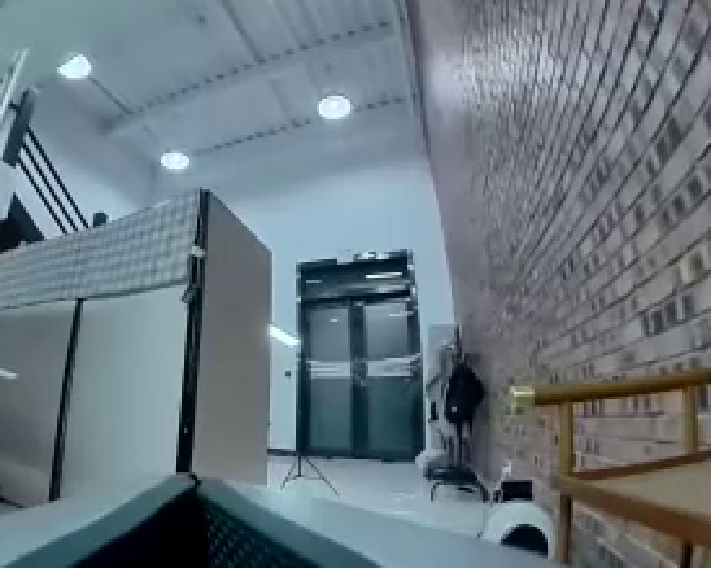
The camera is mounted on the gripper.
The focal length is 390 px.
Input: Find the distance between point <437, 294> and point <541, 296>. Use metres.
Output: Approx. 4.27 metres.
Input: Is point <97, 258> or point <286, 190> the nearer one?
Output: Point <97, 258>.
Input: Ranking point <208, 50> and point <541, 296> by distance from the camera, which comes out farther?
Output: Point <208, 50>.
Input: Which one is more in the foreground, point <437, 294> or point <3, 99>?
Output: Point <3, 99>.
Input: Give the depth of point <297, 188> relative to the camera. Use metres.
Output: Approx. 7.02 metres.
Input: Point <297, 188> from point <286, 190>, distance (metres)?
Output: Approx. 0.20 metres.
